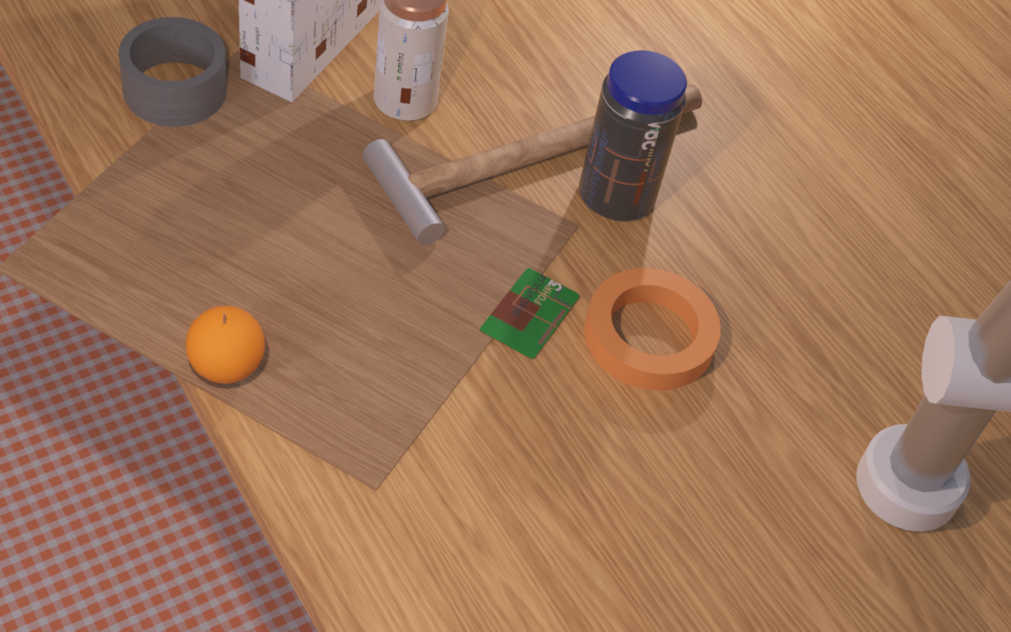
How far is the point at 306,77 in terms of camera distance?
1.416 metres

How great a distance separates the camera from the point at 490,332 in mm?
1275

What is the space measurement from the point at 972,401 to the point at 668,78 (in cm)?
38.5

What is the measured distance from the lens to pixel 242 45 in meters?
1.392

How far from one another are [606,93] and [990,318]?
1.316ft

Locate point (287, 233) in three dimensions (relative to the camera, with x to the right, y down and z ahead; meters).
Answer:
(-0.191, -0.073, 1.315)

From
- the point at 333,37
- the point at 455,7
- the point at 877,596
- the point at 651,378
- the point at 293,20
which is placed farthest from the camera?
the point at 455,7

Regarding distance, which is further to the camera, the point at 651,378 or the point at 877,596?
the point at 651,378

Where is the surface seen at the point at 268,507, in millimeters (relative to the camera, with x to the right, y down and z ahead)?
(-181, 147, 1148)

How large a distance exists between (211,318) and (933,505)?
0.589 meters

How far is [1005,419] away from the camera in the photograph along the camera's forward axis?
128.9 centimetres

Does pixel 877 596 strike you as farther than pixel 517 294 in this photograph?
No

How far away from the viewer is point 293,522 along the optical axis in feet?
3.749

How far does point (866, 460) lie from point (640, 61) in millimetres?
386

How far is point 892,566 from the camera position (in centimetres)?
118.4

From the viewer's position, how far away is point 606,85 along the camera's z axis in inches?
50.67

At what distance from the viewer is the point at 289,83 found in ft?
4.580
